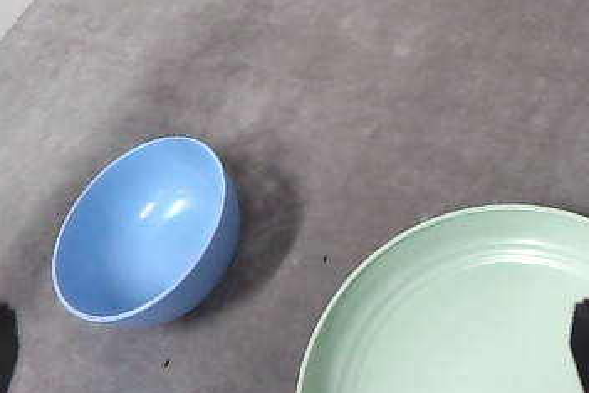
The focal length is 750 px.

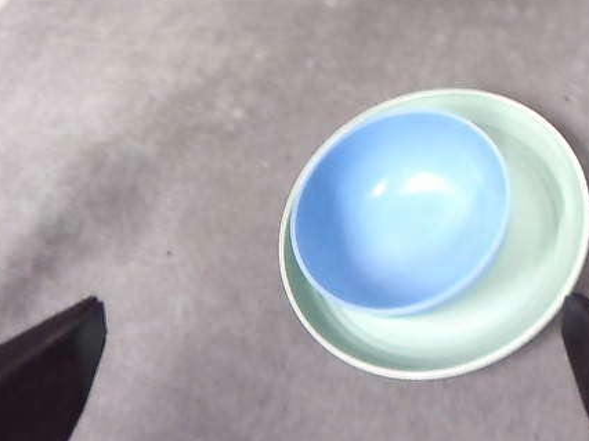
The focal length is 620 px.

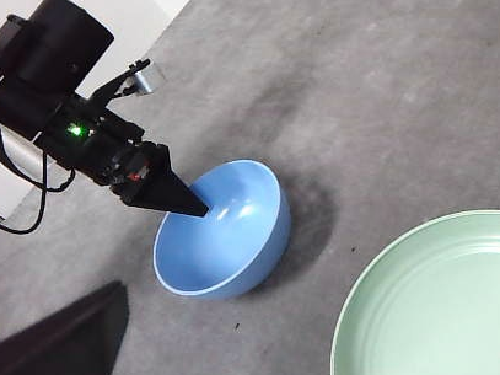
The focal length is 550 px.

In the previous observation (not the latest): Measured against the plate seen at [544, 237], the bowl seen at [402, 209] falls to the left in the image.
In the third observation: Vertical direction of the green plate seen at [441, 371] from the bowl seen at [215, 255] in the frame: down
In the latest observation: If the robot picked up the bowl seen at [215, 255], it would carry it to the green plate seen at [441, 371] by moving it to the right in the frame.
